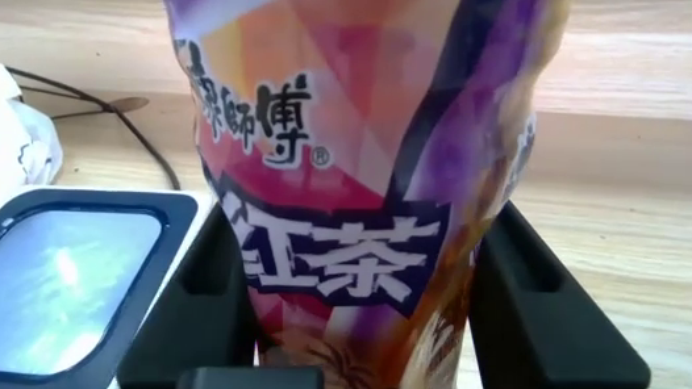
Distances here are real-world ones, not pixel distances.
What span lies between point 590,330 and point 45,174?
32.9cm

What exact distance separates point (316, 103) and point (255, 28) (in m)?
0.012

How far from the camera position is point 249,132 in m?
0.061

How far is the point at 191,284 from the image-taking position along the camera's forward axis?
8.1 centimetres

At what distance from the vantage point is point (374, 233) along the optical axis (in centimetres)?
6.7

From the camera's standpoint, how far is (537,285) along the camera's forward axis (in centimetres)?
8.6

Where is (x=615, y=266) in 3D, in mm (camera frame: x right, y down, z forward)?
(145, 39, 237)

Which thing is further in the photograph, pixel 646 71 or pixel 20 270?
pixel 646 71

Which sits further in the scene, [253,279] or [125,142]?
[125,142]

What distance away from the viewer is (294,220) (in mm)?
67

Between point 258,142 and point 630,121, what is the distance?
419 millimetres

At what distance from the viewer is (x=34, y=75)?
47.9 cm

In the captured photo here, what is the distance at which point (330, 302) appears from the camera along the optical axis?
75 millimetres

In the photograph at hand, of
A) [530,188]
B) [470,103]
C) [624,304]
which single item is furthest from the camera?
[530,188]

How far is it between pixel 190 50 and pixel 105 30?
1.577ft

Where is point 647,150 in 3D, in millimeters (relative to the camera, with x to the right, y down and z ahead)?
(233, -34, 339)

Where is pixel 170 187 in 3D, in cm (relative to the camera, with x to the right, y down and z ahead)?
(-13.1, -0.5, 31.0)

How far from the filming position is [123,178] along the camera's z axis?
324mm

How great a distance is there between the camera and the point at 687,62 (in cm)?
37.0

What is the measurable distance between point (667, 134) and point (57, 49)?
0.620m

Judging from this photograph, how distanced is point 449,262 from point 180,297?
0.049 meters

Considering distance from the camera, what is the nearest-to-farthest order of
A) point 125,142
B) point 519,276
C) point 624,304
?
point 519,276
point 624,304
point 125,142

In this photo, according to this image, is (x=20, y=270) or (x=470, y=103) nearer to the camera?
(x=470, y=103)
